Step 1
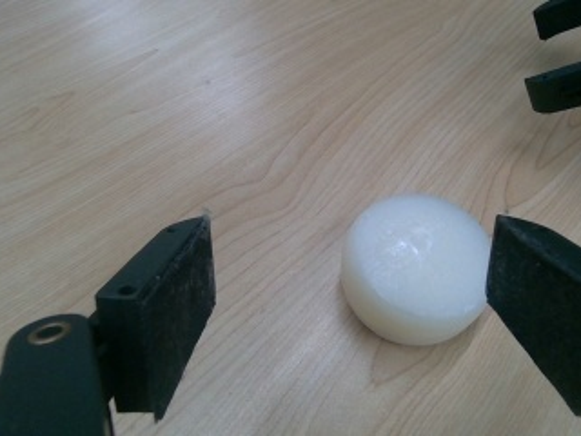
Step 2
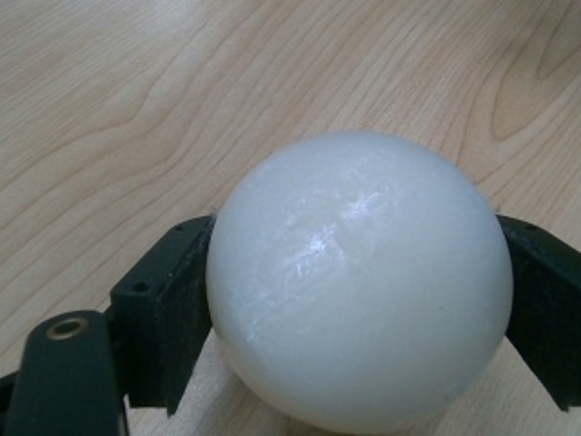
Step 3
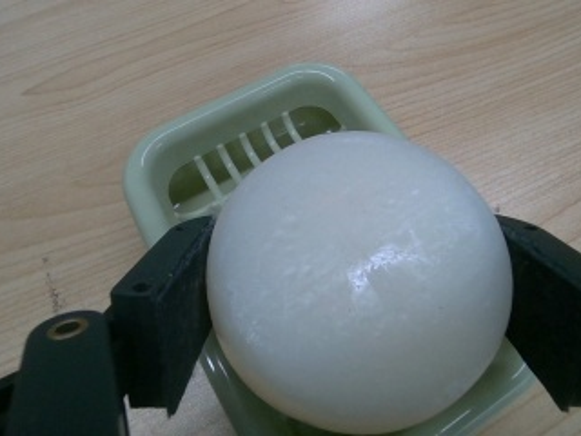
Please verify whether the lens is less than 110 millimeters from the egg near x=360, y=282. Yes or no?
Yes.

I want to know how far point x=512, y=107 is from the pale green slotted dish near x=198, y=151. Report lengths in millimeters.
133

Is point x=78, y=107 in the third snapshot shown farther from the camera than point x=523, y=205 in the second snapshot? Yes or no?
Yes.

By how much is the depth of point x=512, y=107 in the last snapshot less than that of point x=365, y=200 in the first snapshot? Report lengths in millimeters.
57

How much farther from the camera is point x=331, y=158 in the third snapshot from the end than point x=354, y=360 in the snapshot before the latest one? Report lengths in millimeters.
176

